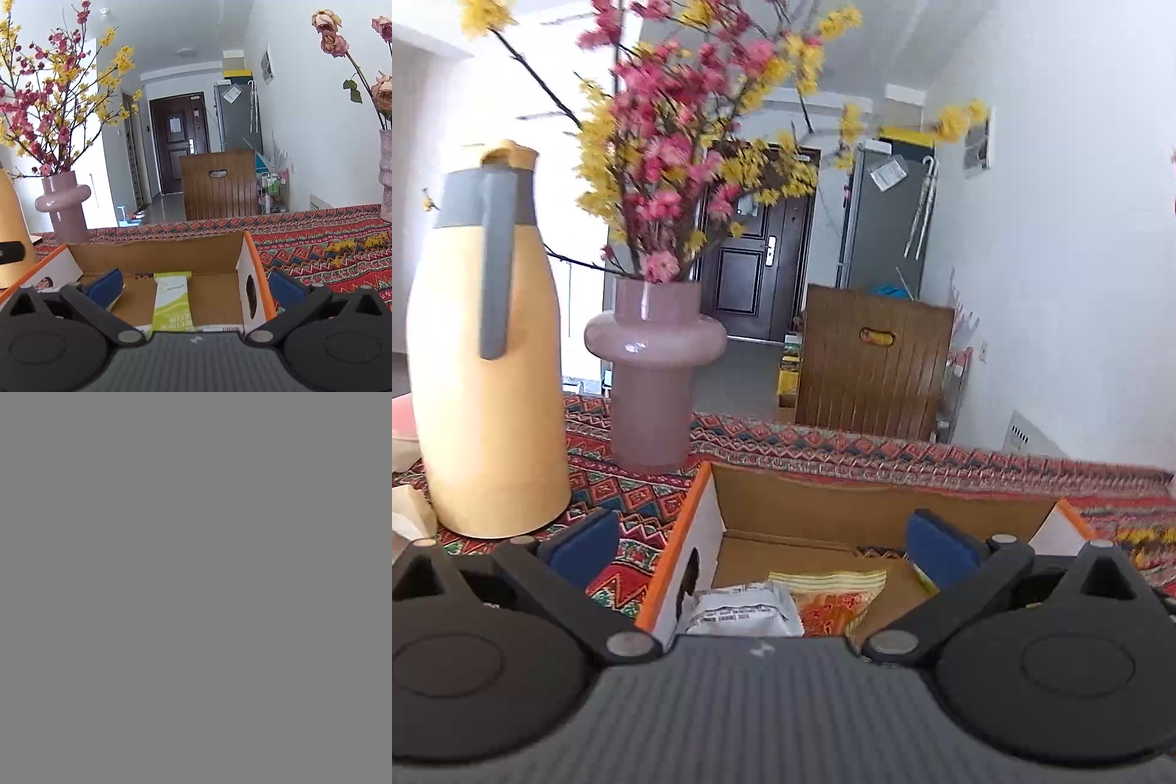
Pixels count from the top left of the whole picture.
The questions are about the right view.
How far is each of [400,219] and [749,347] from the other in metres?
3.478

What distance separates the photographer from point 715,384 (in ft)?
10.893

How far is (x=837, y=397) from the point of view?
119.4 centimetres

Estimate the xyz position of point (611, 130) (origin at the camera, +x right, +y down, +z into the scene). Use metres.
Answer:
(-0.116, -0.180, 0.254)

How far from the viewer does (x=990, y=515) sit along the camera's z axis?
0.362 meters

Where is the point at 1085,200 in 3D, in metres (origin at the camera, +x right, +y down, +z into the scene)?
(0.950, -0.600, 1.084)

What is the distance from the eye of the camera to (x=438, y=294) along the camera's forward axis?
24.4 centimetres

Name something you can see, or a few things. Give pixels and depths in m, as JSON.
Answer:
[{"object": "yellow thermos jug", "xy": [489, 375], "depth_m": 0.267}, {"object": "silver-white snack packet", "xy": [745, 609], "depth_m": 0.218}, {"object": "pink vase", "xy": [651, 386], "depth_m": 0.435}, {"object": "orange-yellow packet", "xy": [839, 598], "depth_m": 0.292}, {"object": "open cardboard box", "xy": [866, 504], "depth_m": 0.363}]

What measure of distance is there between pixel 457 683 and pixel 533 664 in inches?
0.48

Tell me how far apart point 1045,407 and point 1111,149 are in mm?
854

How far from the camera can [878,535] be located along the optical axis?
1.222 feet

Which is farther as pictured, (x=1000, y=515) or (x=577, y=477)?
(x=577, y=477)

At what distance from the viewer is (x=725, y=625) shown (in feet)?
0.691

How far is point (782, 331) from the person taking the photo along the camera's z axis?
479.0 centimetres

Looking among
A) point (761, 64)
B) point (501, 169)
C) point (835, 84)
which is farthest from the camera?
point (835, 84)

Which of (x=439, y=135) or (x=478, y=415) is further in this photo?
(x=439, y=135)

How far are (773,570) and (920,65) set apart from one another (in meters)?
3.550

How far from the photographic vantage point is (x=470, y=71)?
206.7 cm
